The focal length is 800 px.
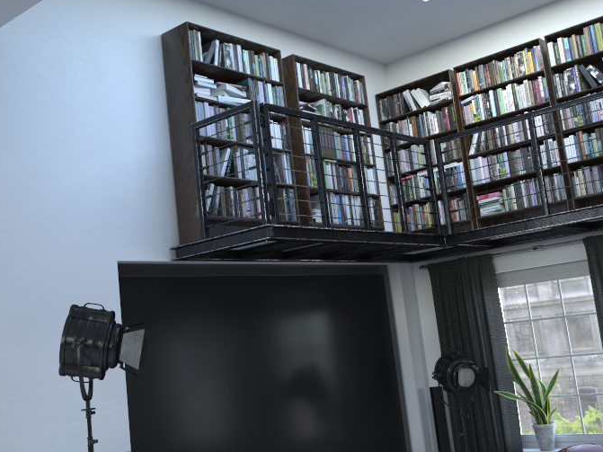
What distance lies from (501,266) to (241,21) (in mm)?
3249

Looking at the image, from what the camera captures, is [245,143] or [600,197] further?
[600,197]

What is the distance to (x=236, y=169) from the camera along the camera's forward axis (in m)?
5.94

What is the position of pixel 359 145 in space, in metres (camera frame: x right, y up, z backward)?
(0.43, 0.61, -6.03)

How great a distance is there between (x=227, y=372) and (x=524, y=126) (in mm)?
3380

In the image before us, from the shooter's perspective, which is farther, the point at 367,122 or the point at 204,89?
the point at 367,122

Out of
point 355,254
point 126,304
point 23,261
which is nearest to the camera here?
point 23,261

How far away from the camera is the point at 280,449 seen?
6.30 meters

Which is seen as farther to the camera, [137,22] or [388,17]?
[388,17]

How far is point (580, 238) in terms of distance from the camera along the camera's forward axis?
22.9 feet

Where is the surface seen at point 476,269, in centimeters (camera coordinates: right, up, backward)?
(163, -40, -747)

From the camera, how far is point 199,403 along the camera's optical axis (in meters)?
5.75

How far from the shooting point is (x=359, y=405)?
23.5 ft

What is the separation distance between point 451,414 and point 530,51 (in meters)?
3.43

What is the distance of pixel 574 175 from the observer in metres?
6.75

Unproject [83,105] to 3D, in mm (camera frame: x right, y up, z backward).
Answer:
(-1461, 806, -5273)

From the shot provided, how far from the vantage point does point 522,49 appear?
7.21 metres

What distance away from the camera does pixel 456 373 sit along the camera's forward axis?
665cm

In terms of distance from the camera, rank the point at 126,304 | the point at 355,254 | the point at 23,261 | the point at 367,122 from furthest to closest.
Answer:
the point at 367,122, the point at 355,254, the point at 126,304, the point at 23,261

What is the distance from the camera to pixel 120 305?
17.6ft

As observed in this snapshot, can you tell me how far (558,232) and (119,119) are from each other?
393 centimetres

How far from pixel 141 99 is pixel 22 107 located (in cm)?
99

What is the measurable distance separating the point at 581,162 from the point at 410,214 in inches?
67.6
